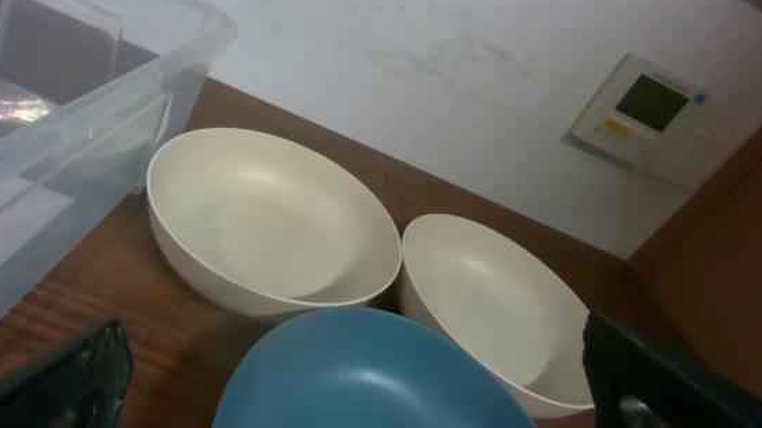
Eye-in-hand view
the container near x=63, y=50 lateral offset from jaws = left by 25 centimetres
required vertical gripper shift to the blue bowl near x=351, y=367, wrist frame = down by 16 centimetres
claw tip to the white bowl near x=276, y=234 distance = 31 centimetres
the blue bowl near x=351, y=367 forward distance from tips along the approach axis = 14 centimetres
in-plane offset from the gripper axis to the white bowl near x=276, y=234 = left by 6 centimetres, down by 14 centimetres
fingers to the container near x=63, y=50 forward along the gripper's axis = 33 centimetres
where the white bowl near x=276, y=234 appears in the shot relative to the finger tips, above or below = above
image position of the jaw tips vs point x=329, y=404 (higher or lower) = higher
